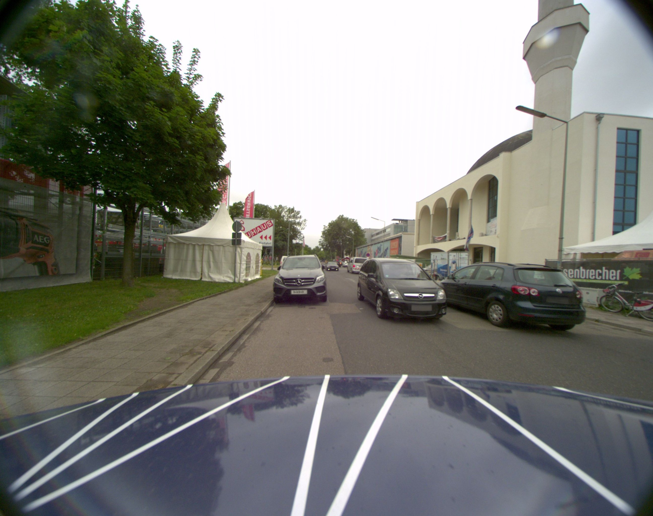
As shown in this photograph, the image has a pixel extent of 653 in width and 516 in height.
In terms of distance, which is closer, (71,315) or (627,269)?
(71,315)

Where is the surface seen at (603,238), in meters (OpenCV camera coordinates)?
(18.10, -1.43, 15.05)

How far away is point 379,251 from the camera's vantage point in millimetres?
60396

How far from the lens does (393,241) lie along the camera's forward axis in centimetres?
4931

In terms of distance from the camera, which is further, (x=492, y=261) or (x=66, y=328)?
(x=492, y=261)

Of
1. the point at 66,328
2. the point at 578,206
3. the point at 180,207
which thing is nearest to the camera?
the point at 66,328

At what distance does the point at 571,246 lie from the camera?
50.4 feet

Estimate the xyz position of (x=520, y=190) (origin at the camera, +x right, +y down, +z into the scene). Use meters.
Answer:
(16.35, -5.97, 19.43)

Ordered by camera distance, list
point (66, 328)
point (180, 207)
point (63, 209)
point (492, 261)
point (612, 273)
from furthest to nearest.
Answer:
point (492, 261)
point (612, 273)
point (63, 209)
point (180, 207)
point (66, 328)

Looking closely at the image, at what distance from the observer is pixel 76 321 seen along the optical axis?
4928 millimetres

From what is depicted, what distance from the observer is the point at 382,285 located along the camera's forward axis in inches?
251

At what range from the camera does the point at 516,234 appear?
19.7 m

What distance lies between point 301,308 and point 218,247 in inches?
273

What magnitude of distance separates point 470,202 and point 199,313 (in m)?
27.8

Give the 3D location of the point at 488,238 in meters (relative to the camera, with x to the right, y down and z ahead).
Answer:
(15.60, -2.13, 22.27)

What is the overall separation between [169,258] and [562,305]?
49.4 feet

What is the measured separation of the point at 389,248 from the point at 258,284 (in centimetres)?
4253

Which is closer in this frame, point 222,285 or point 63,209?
point 63,209

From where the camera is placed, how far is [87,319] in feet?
17.0

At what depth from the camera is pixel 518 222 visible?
64.0 ft

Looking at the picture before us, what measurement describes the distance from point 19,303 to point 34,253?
7.84ft

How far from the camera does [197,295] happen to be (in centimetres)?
841

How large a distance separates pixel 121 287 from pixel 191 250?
4.32 meters
